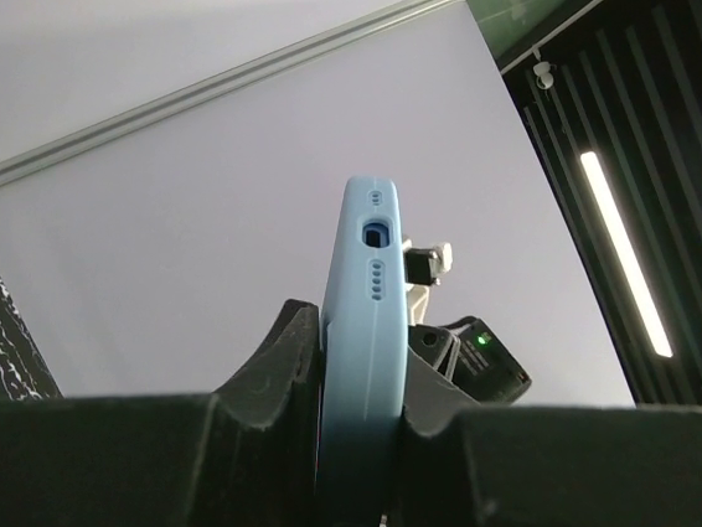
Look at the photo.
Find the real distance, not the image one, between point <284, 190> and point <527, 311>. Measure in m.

About 0.520 metres.

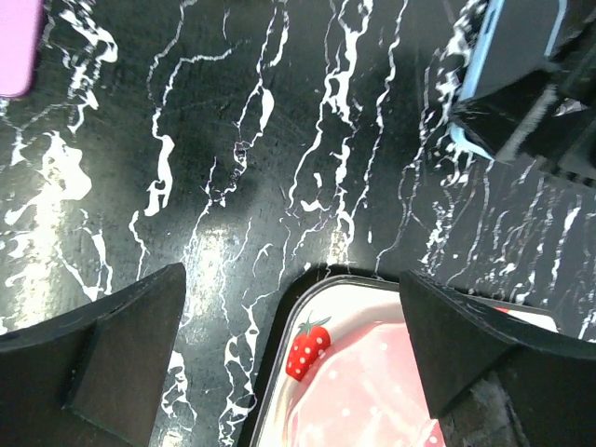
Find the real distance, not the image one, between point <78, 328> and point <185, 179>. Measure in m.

About 0.168 metres.

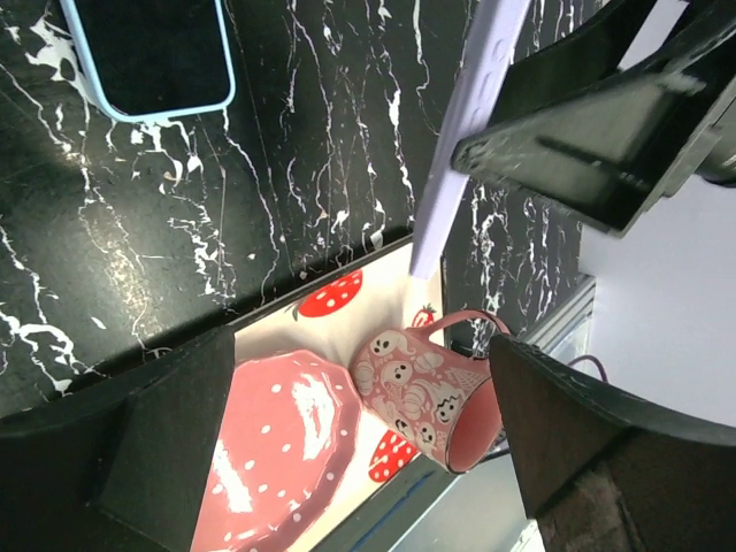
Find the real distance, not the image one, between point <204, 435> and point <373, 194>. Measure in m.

About 0.285 metres.

